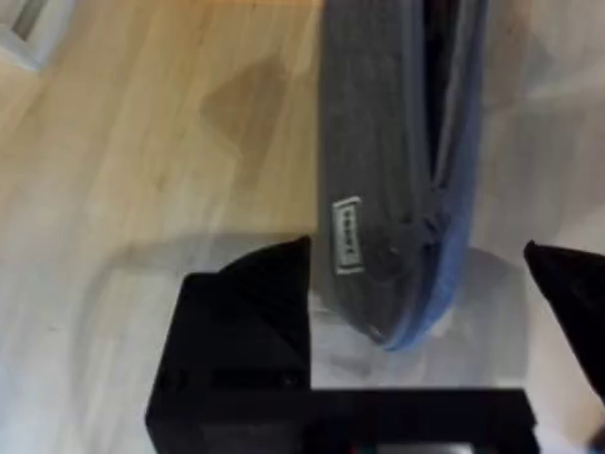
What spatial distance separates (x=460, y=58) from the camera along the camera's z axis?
0.182 metres

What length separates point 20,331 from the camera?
260mm

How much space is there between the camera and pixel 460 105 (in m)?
0.181

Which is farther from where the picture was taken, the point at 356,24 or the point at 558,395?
the point at 558,395

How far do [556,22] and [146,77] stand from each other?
260mm

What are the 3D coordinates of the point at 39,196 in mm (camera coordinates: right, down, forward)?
(-152, -18, 271)

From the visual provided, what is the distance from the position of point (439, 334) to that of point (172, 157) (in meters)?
0.189

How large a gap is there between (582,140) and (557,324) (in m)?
0.115

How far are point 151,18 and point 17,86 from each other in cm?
9.0

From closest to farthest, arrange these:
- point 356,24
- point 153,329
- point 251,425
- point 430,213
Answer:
point 251,425, point 430,213, point 356,24, point 153,329

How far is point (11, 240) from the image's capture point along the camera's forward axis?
0.267m

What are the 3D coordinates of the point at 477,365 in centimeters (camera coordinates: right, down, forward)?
(10.2, 8.0, 26.4)

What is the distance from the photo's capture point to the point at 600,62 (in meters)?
0.289

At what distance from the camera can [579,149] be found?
0.924 ft

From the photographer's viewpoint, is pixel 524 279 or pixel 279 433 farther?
pixel 524 279

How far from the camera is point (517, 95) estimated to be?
0.936 feet

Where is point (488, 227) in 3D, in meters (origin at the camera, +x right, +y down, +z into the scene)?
(0.112, 0.000, 0.274)

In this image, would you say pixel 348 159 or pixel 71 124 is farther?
pixel 71 124

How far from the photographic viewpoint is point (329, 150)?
24.2 cm

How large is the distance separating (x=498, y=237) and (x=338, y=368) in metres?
0.123

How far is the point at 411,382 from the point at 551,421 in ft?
0.277

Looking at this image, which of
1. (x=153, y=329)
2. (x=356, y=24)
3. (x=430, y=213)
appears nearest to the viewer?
(x=430, y=213)

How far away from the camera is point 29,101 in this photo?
0.913ft
